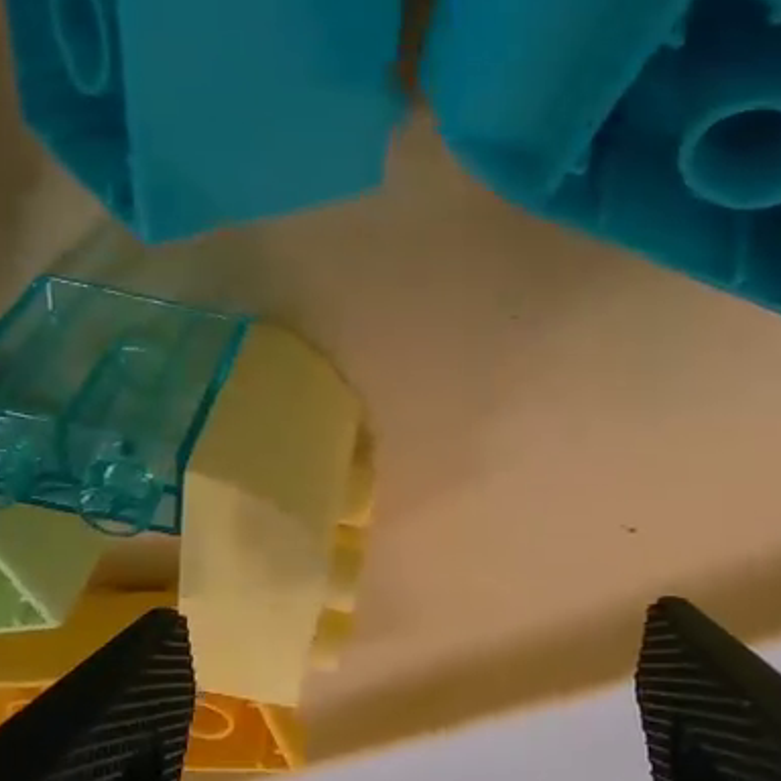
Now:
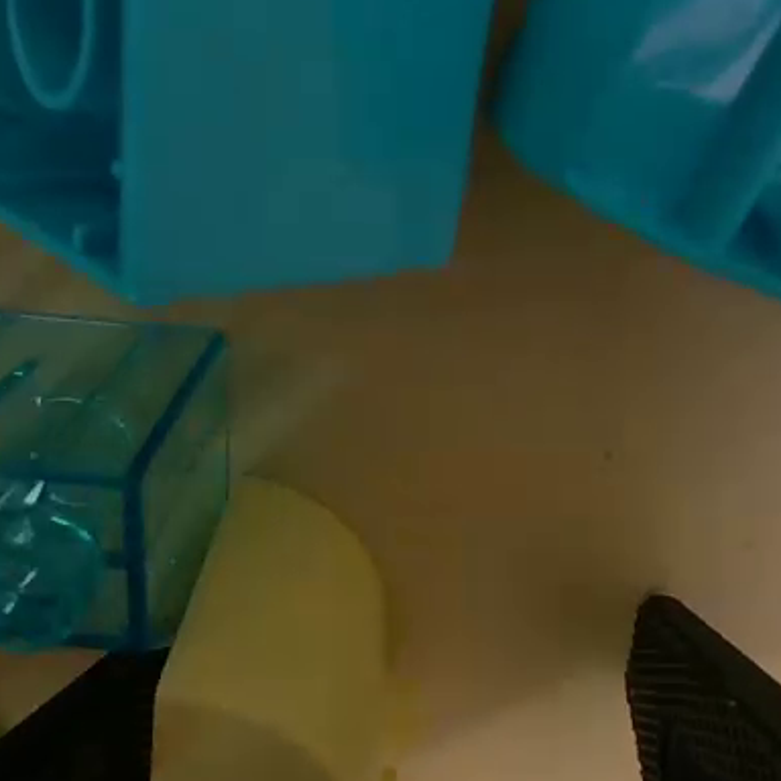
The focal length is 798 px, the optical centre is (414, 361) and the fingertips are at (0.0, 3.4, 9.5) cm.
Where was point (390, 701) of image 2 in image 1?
[354, 485]
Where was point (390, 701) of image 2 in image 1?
[354, 485]
